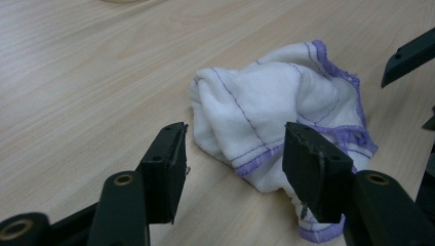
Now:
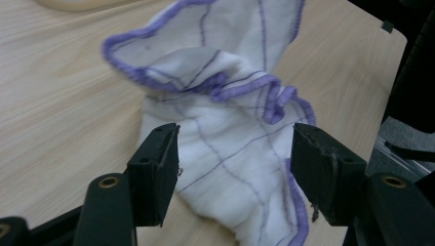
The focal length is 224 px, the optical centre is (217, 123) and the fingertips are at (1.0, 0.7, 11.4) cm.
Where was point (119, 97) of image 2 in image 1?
[173, 75]
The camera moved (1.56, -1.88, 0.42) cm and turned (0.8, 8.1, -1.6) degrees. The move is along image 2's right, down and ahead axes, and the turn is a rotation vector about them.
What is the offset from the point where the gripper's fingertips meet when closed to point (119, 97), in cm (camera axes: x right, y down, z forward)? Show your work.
In image 1: (173, 75)
Lens distortion: small
Corrected for the turn = (173, 75) rotated by (-0.8, -8.1, 1.6) degrees = (141, 75)
Shift in x = 141 - 119 = 22 px
Pixels from centre = 141 - 217 = -76 px
Depth = (focal length * move right - pixels from centre * move ahead) / shift = (224 * 1.56 - (-76) * 0.42) / 22 = (349.44 - (-31.92)) / 22 = 381.36 / 22 = 17.3 cm
Right of the camera = (x - centre x) * depth / focal length = (119 - 217) * 17.3 / 224 = -7.6 cm
Down from the camera = (y - centre y) * depth / focal length = (97 - 123) * 17.3 / 224 = -2.0 cm
From the fingertips = (right, down, depth) - fingertips = (-7.6, -2.0, 17.3) - (1.0, 0.7, 11.4) = (-8.6, -2.7, 5.9) cm
Between the fingers? no
